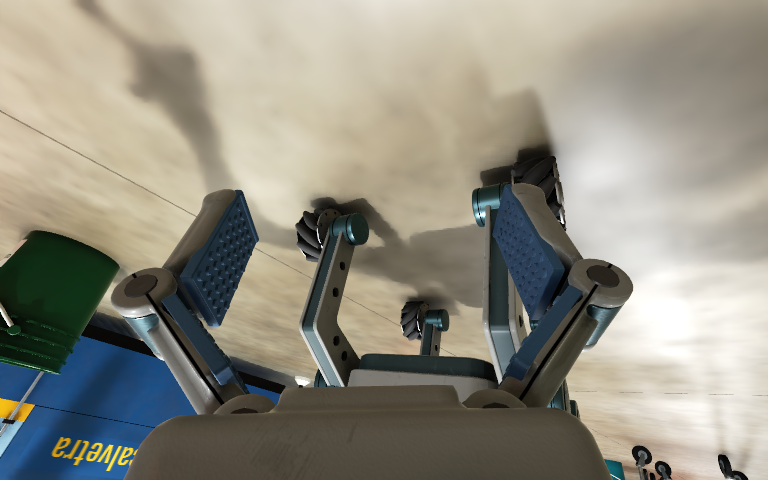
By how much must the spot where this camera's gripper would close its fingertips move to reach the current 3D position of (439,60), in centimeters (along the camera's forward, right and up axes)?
(26.5, 6.8, 19.8)

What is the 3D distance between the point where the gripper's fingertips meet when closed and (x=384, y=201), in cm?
50.8

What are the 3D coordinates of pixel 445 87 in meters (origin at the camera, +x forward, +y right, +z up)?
(0.428, 0.076, 0.189)

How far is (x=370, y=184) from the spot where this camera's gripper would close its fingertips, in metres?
0.479

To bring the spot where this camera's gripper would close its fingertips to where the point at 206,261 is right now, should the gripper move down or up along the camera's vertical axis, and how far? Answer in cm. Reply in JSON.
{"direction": "down", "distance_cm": 1.8}

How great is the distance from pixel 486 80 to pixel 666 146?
9.89 inches

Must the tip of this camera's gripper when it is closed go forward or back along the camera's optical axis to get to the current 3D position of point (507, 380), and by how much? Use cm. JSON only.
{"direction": "back", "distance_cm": 5.7}

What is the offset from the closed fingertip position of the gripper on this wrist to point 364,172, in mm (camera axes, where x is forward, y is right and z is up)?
(448, -29, 103)

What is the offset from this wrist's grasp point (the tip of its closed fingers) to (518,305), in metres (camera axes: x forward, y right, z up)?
(0.272, 0.163, -0.089)

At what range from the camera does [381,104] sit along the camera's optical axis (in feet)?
1.527

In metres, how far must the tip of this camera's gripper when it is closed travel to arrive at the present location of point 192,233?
0.064

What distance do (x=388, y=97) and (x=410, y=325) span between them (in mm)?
637

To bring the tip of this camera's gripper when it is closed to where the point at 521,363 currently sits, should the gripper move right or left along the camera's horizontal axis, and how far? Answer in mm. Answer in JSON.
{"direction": "right", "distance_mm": 33}

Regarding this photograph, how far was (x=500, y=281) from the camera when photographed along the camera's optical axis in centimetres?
42.2

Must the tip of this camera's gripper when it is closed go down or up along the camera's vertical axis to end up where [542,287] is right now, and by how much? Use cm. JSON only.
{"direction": "down", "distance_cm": 2.5}

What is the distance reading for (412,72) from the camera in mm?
420

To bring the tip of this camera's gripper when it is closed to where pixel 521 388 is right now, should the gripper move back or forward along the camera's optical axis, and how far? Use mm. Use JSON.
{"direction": "back", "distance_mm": 59}

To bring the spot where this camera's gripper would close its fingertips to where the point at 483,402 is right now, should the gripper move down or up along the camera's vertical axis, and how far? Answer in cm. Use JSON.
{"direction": "down", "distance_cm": 4.3}

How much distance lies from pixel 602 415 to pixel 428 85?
6.881ft

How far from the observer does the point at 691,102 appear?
1.278 ft
